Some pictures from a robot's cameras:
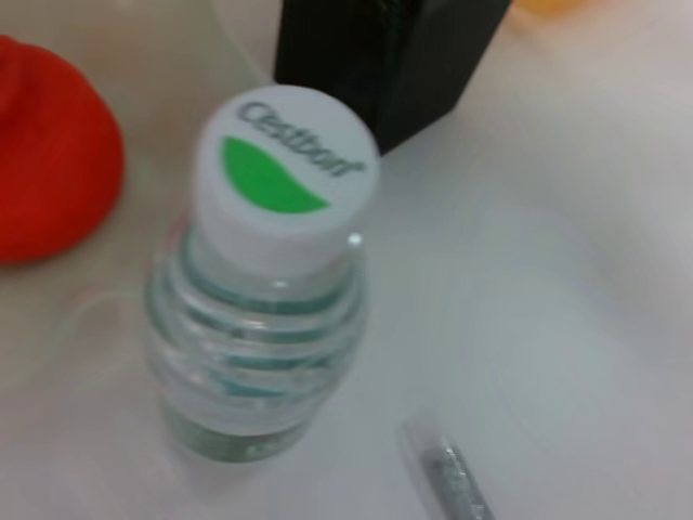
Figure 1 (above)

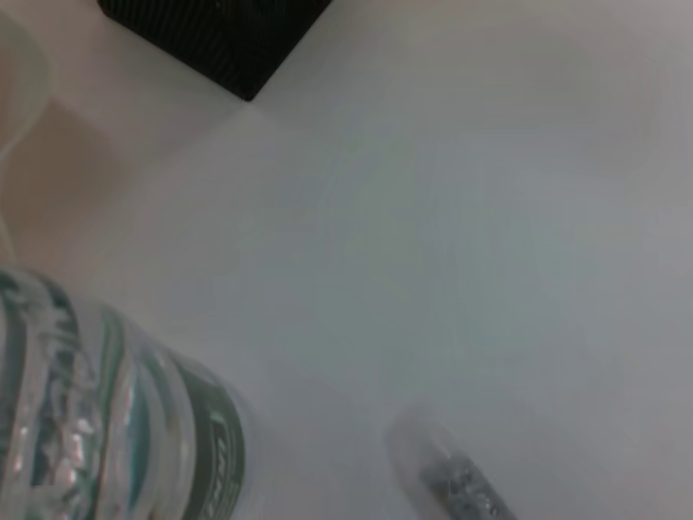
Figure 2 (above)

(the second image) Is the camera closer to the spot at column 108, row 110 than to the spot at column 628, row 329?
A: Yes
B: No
B
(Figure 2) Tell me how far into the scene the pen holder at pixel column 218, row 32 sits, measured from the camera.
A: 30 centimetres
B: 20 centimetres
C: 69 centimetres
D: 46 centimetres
B
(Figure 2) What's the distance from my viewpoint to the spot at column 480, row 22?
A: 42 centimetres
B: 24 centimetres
B
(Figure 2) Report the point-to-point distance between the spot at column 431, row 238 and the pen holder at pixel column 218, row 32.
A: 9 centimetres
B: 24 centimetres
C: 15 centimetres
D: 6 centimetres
A
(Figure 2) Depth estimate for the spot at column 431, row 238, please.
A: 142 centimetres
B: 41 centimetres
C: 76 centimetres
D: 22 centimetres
D
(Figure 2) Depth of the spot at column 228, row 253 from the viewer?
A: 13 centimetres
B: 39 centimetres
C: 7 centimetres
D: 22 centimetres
D
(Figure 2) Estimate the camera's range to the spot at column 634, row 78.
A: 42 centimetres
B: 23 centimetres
B
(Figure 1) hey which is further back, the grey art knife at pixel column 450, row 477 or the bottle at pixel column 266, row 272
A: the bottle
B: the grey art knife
B
